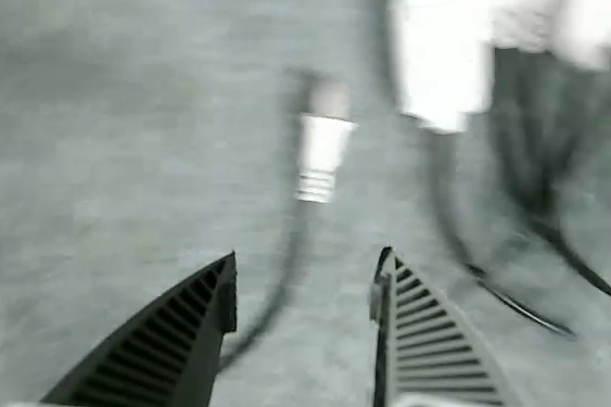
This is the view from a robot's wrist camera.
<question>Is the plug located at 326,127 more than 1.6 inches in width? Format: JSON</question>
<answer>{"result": false}</answer>
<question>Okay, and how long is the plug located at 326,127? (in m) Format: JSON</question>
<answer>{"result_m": 0.055}</answer>
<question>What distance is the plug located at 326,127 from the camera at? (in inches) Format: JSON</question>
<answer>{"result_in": 8.7}</answer>
